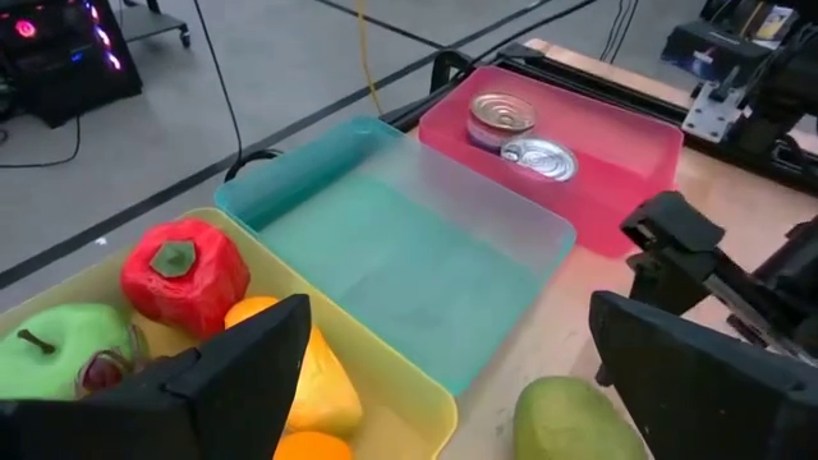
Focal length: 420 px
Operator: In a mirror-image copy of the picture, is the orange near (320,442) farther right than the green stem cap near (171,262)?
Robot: No.
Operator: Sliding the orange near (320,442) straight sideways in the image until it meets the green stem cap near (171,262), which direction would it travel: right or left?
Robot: Left.
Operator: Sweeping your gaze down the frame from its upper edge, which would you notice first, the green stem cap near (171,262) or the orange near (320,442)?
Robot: The green stem cap.
